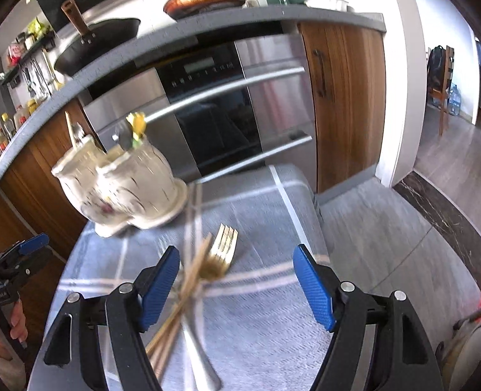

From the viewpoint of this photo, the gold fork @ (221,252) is 8.0 inches away.
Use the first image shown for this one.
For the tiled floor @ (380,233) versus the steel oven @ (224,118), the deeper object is the tiled floor.
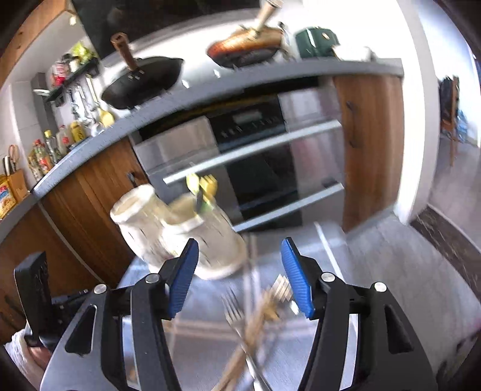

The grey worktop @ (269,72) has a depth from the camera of 13.9 inches.
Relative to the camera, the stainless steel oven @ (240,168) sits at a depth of 19.2 inches.
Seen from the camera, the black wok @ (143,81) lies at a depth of 18.0 inches.
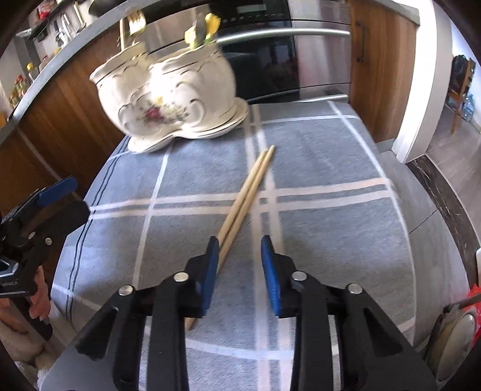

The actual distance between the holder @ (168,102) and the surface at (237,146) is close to 3.7 inches.
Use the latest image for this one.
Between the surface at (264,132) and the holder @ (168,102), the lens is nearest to the holder @ (168,102).
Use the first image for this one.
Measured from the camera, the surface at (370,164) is 31.7 inches away.
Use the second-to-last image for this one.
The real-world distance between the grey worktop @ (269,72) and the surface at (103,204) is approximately 22.4 inches.
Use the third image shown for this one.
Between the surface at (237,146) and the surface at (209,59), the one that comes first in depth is the surface at (209,59).
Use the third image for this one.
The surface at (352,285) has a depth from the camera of 2.6 inches.
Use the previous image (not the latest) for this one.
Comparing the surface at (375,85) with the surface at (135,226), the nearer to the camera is the surface at (135,226).
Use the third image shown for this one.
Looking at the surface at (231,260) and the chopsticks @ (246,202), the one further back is the chopsticks @ (246,202).
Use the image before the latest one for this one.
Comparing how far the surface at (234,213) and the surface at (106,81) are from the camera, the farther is the surface at (106,81).
